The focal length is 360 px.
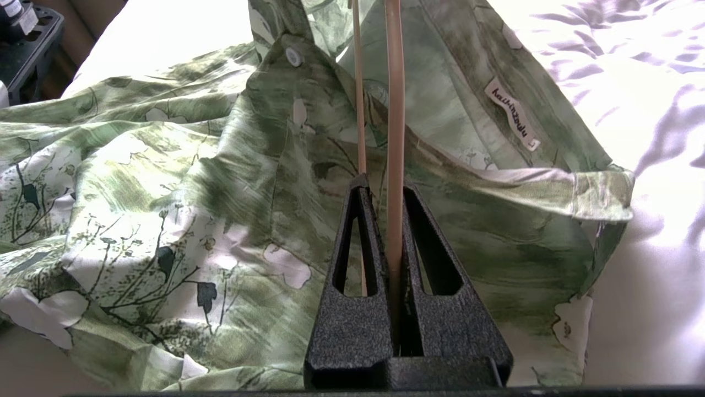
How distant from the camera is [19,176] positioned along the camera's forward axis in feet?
0.948

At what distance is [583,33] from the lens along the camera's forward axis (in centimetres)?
42.4

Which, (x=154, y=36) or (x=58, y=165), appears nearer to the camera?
(x=58, y=165)

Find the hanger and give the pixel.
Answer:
(394, 137)

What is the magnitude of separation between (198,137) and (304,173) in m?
0.141

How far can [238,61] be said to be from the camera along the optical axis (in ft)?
1.415

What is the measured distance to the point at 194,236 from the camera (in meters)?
0.258

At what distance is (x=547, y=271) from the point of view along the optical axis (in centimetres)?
21.6

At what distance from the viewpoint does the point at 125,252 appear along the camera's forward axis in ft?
0.741

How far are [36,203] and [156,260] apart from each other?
170 mm

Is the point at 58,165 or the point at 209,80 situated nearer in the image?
the point at 58,165

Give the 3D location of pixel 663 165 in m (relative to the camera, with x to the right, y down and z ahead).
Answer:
(0.254, -0.027, 0.285)

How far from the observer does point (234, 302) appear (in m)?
0.248

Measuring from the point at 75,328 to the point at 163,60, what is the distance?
0.377 meters

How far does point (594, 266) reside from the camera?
0.676 ft

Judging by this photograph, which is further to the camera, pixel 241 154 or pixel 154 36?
pixel 154 36

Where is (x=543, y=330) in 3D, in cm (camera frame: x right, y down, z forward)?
(10.9, 7.6, 20.1)

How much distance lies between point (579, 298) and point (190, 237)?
10.12 inches
